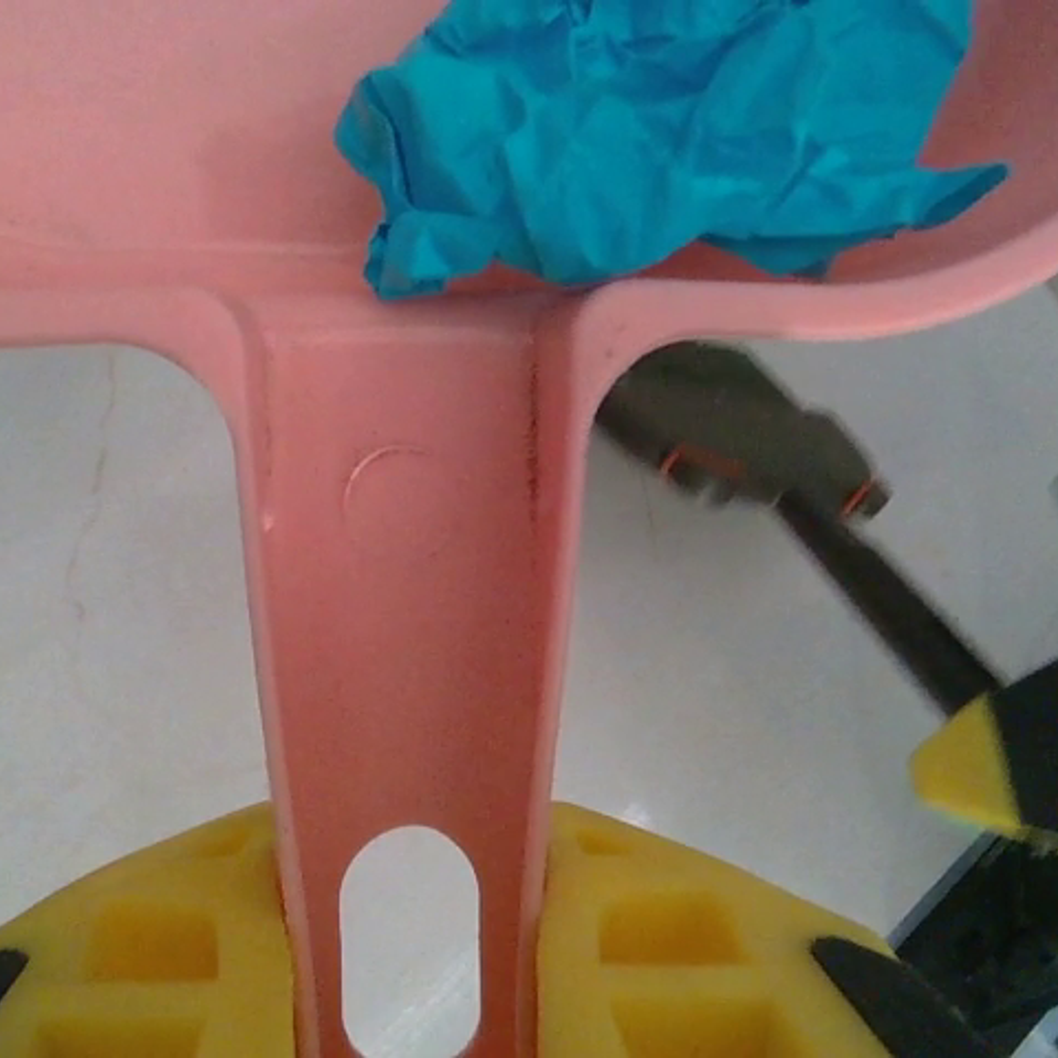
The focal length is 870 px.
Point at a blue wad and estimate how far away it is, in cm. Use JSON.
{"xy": [646, 133], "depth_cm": 7.5}
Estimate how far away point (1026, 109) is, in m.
0.08
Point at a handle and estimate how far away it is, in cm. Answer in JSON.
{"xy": [404, 662], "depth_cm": 7.2}
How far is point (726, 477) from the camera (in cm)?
31.4
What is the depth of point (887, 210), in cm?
7.9
